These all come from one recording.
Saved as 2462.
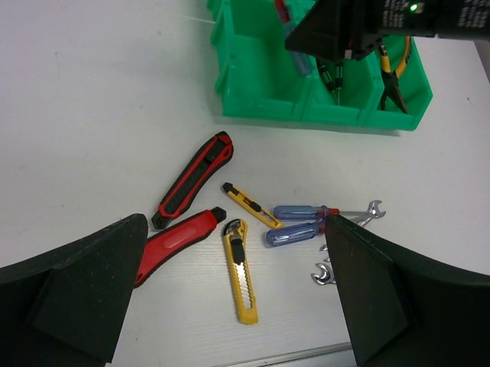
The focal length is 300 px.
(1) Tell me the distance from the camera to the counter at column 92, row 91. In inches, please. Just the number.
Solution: 14.9
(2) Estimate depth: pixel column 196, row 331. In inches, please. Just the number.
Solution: 13.3
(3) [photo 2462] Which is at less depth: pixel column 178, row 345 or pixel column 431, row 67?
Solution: pixel column 178, row 345
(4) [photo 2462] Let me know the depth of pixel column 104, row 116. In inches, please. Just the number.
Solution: 14.8
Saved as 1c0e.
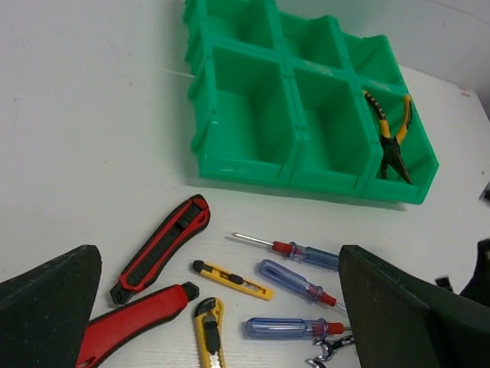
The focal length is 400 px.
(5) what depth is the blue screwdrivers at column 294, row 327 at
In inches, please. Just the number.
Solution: 17.0
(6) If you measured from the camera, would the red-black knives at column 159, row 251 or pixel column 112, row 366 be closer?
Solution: pixel column 112, row 366
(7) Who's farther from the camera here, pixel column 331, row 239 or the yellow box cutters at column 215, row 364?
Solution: pixel column 331, row 239
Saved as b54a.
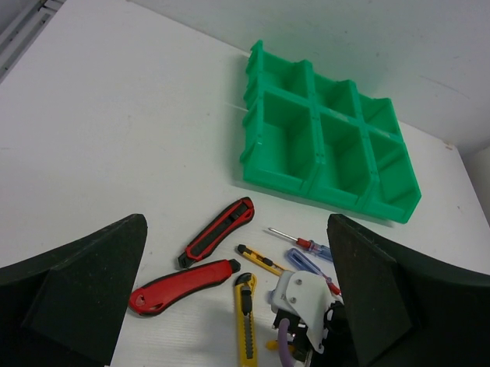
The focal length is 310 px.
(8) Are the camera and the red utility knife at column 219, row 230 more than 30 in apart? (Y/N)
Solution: N
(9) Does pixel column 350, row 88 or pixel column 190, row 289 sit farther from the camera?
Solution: pixel column 350, row 88
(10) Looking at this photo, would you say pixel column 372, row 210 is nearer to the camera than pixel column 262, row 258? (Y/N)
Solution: N
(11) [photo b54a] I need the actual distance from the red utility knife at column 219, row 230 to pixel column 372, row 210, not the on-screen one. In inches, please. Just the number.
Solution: 12.4
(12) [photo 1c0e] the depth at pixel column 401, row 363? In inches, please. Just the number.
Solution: 3.7
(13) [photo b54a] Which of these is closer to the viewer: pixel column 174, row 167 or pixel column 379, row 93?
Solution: pixel column 174, row 167
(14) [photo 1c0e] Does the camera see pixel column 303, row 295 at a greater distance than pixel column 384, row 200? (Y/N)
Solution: N
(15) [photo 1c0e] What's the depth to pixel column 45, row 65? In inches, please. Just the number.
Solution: 19.5
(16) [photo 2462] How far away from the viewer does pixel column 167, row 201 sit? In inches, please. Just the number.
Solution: 14.0
